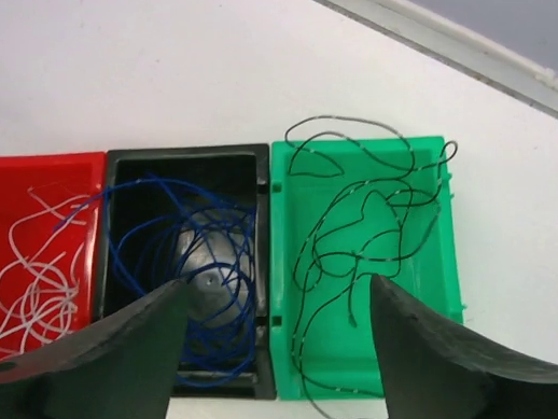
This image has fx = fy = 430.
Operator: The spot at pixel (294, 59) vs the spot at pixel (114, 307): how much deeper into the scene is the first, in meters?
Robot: I'd say 0.113 meters.
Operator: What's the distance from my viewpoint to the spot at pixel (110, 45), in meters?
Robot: Looks like 0.437 meters.
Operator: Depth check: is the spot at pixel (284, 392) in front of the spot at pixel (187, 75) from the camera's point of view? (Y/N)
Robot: Y
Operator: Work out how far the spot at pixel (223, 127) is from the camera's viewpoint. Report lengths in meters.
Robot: Depth: 0.399 meters.
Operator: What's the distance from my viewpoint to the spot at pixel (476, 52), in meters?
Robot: Depth: 0.398 meters.
